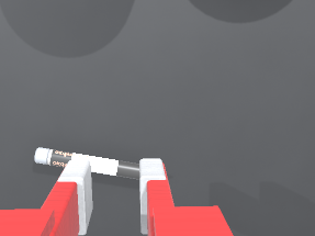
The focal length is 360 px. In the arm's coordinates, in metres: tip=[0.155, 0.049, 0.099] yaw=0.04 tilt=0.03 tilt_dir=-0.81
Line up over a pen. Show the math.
Pen: at (97, 162)
Where the gripper would land: (120, 136)
Error right in the image ≈ -0.015 m
Error up in the image ≈ -0.014 m
Image right, in the arm's axes = (cos(yaw), sin(yaw)) = (cos(0.04), sin(0.04)) = (0.999, 0.040)
Image up, in the arm's axes = (-sin(yaw), cos(yaw)) = (-0.040, 0.999)
Move = error right × image right + error up × image up = -0.015 × (0.999, 0.040) + (-0.014) × (-0.040, 0.999) = (-0.014, -0.015) m
Target = tip + move = (0.155, 0.049) + (-0.014, -0.015) = (0.141, 0.034) m
Length of the move = √((-0.014)² + (-0.015)²) = 0.021 m
Already lined up (within 0.02 m)? 0.021 ≥ 0.02, so no
